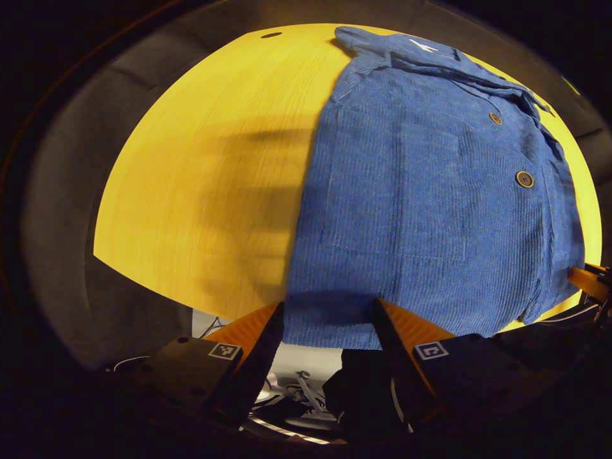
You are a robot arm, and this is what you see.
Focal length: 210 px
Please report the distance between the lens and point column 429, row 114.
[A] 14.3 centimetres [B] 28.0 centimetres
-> A
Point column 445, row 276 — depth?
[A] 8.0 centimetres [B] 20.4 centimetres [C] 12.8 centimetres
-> C
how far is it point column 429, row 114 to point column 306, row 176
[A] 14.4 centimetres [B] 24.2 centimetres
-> A
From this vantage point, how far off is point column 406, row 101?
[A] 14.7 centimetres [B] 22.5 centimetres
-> A
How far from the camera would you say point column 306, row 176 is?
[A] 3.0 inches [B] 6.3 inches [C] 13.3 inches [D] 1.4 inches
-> B
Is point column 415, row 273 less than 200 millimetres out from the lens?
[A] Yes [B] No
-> A
